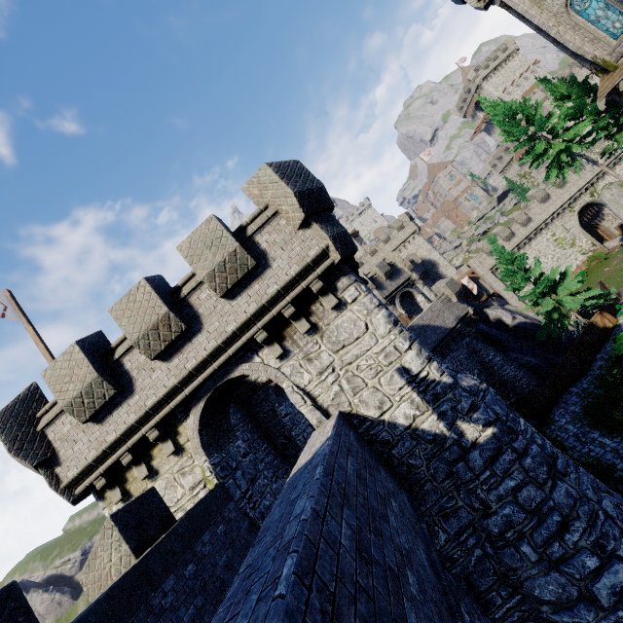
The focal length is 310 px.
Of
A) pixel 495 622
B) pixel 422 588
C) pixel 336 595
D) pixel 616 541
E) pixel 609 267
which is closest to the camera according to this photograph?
pixel 336 595

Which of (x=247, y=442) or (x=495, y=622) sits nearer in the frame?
(x=495, y=622)

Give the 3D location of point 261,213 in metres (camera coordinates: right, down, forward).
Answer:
(-1.39, -2.72, 8.66)

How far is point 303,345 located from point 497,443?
5.26 meters

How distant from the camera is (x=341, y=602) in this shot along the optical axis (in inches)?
96.3

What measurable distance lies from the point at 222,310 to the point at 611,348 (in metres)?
24.7

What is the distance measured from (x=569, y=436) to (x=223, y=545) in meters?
20.6

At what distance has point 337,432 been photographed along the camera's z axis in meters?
6.18

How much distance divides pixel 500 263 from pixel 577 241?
89.9ft

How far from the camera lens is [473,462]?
24.2 ft

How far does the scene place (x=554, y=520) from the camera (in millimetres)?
6762

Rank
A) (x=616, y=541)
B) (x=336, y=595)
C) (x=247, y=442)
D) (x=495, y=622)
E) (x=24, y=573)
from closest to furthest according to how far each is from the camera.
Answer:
(x=336, y=595), (x=616, y=541), (x=495, y=622), (x=247, y=442), (x=24, y=573)

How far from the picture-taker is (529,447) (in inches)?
290

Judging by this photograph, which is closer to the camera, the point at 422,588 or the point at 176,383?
the point at 422,588

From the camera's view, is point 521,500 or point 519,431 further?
point 519,431

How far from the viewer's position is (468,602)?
6734 millimetres

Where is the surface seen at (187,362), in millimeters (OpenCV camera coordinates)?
(-3349, 1379, 8406)

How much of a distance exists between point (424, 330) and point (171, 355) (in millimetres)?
21323

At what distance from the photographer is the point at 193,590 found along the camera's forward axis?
5543 millimetres

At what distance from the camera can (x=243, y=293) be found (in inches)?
330

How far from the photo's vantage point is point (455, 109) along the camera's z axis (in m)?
75.0

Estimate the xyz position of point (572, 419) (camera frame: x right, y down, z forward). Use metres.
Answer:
(15.99, 6.58, 19.06)

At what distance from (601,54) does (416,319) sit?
20449 millimetres
